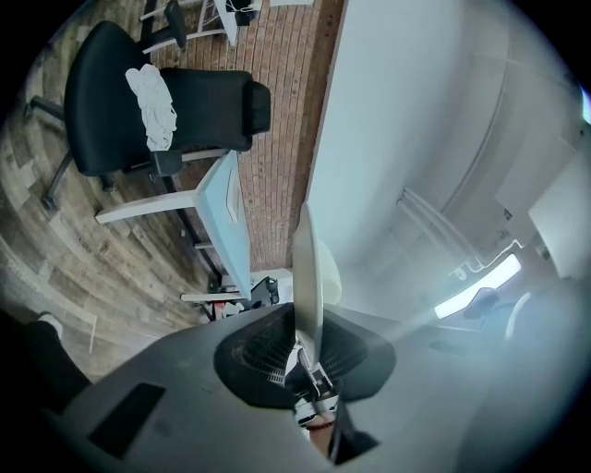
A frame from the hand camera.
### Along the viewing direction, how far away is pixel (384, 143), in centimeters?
106.9 cm from the camera.

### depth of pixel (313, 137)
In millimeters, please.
About 1079 mm.

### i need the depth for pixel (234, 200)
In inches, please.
34.2 in, roughly.

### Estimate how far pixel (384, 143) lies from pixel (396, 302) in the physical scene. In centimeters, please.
About 256.6 cm.

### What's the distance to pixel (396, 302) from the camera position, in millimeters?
Its depth is about 2113 mm.

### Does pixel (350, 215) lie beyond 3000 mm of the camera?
nope

